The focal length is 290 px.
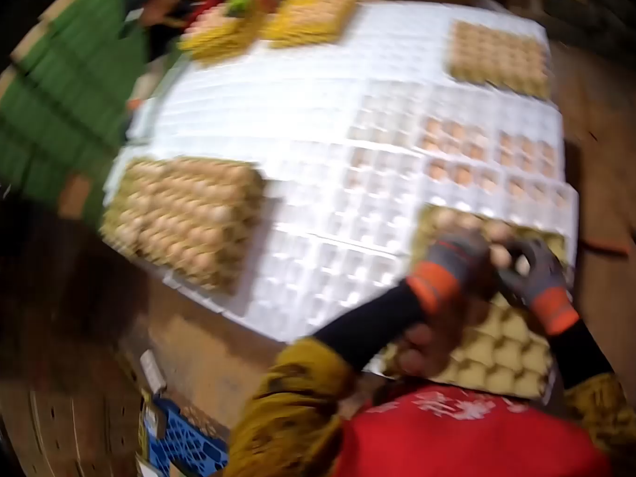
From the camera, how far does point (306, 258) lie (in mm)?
639

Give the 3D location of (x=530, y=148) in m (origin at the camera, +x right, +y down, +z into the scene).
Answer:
(0.493, -0.217, 0.521)

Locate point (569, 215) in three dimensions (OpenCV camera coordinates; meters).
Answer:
(0.545, -0.049, 0.454)

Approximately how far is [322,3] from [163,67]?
97.0cm

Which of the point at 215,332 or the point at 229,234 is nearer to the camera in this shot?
the point at 229,234

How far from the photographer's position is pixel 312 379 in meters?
0.29

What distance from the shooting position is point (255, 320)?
2.090 ft

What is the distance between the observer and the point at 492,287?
0.40 metres

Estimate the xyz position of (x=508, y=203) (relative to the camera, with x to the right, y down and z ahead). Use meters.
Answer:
(0.413, -0.077, 0.526)

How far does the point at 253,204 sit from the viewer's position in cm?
65.2

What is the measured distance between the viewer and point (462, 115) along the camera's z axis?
2.012ft

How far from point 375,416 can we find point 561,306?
28.6cm

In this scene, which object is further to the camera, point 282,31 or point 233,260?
point 282,31

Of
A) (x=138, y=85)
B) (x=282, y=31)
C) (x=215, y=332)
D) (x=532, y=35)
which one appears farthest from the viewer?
(x=215, y=332)

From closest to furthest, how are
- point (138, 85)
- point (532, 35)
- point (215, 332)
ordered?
point (532, 35) < point (138, 85) < point (215, 332)

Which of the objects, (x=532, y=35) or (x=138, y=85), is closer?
(x=532, y=35)

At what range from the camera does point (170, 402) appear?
1762 millimetres

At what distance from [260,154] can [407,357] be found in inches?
24.30

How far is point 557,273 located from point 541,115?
0.51 m

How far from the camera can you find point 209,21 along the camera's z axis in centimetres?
97.2

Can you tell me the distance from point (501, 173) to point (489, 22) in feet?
2.13

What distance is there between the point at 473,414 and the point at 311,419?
0.18 meters

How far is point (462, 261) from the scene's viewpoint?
0.34 metres
